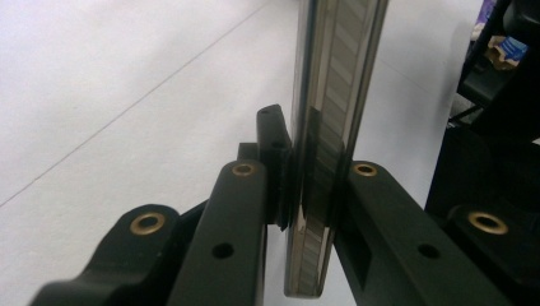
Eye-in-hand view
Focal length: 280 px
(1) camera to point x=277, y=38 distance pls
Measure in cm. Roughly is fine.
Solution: Roughly 24 cm.
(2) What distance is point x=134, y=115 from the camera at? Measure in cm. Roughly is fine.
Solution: The depth is 17 cm.
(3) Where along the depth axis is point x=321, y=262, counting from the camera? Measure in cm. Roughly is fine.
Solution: Depth: 9 cm.
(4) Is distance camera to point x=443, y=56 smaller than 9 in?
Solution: no
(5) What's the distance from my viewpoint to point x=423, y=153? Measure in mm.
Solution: Looks like 224 mm.
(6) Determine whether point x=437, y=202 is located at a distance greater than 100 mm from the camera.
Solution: yes
